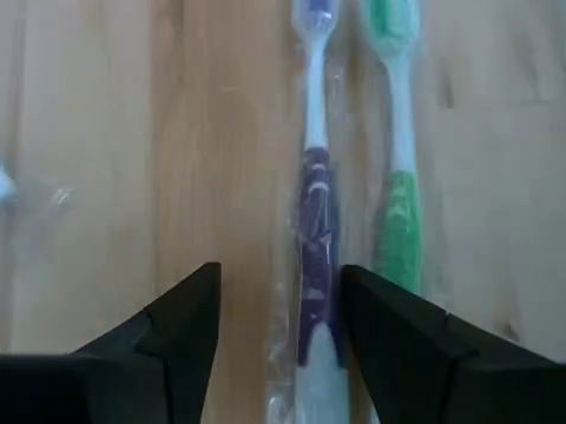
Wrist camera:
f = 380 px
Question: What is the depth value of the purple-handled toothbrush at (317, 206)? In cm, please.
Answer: 11.1 centimeters.

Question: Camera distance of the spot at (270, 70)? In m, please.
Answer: The depth is 0.122 meters.

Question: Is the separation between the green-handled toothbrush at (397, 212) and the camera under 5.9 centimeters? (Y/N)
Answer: N.

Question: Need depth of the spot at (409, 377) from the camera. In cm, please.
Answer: I'd say 7.3 centimeters.

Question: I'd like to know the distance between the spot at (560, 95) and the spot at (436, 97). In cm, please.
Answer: They're about 3.7 centimeters apart.

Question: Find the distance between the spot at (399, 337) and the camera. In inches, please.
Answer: Roughly 3.0 inches.

